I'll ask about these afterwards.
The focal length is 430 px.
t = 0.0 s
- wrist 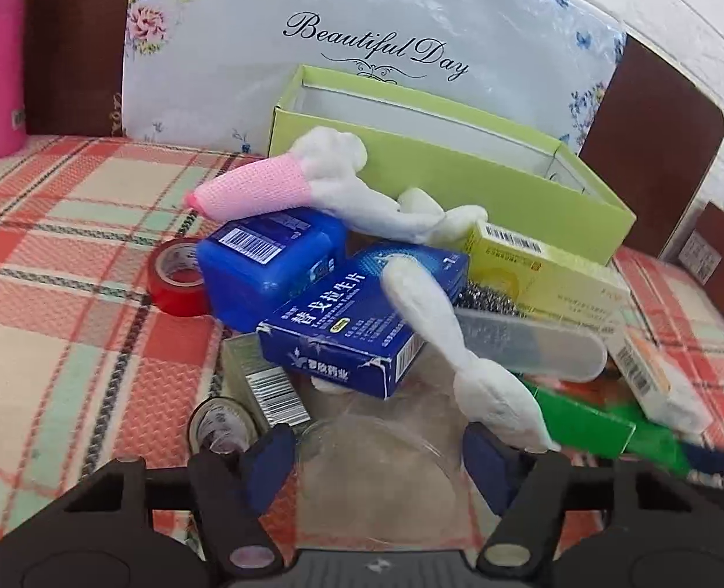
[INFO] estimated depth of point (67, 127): 36.1 centimetres
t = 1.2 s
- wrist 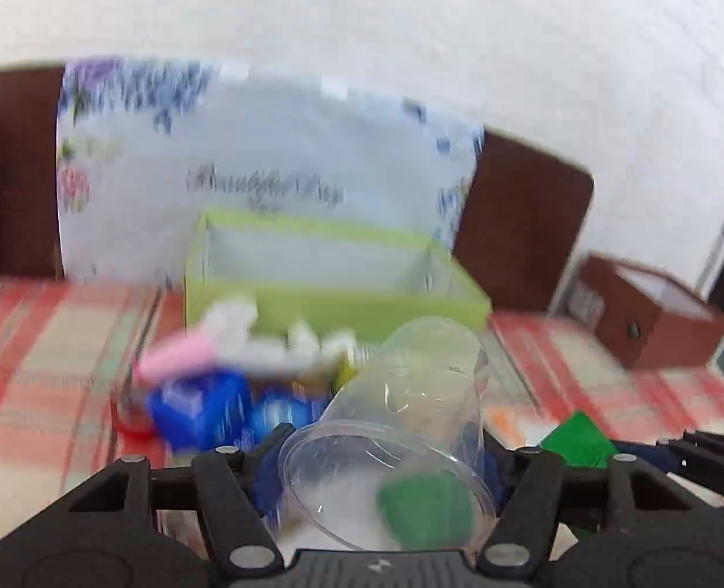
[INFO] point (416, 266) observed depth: 53.0 centimetres
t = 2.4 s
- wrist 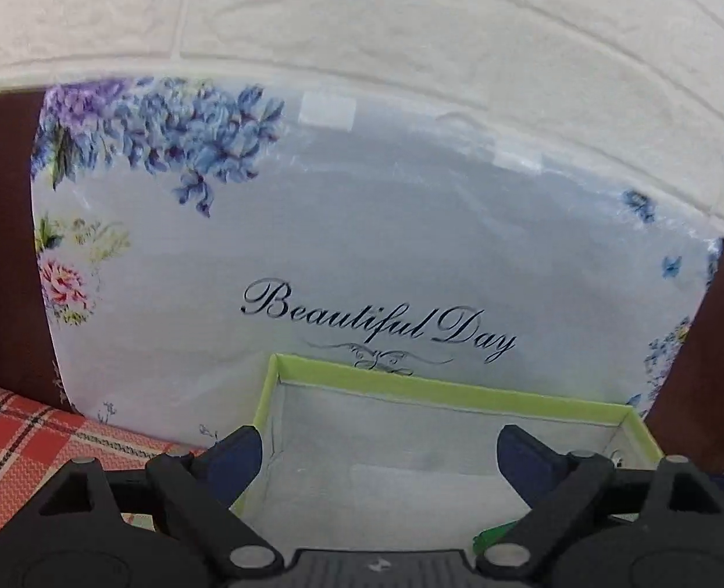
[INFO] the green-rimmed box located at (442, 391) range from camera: 27.4 centimetres
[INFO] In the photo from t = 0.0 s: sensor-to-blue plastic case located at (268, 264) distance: 18.3 centimetres
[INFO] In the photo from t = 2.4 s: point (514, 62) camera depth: 21.8 centimetres
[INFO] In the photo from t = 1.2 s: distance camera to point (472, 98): 47.5 centimetres
